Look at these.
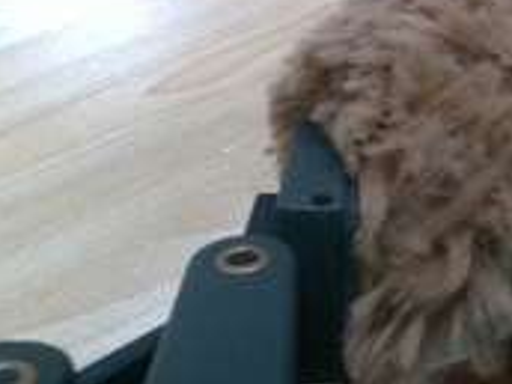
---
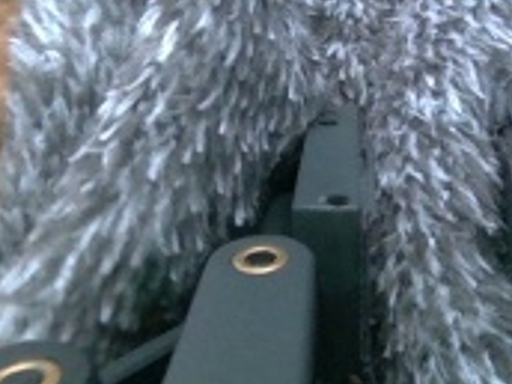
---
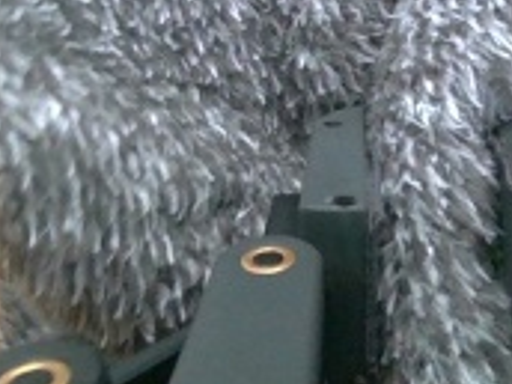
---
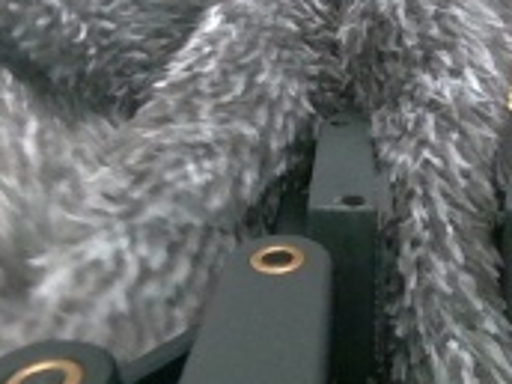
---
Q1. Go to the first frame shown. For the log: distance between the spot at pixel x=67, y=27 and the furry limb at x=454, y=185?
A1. ~21 cm

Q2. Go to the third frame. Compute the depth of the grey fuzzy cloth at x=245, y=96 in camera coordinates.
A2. ~13 cm

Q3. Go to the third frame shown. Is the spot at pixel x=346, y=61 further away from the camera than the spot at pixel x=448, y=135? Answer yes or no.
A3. yes

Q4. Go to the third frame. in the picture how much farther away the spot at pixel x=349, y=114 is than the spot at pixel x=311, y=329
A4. ~4 cm

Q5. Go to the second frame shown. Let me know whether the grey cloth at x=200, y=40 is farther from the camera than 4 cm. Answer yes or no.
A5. yes

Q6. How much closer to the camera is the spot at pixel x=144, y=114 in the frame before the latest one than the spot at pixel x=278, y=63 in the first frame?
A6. 13 cm

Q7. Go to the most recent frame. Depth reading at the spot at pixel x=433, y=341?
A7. ~8 cm

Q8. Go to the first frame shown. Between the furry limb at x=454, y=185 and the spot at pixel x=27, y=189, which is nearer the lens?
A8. the furry limb at x=454, y=185

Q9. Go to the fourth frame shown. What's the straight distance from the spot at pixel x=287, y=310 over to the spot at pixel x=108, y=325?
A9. ~4 cm

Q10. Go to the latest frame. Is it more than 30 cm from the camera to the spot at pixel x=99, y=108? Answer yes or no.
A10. no

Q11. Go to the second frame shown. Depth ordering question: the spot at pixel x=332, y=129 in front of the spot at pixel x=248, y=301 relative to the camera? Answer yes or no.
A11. no

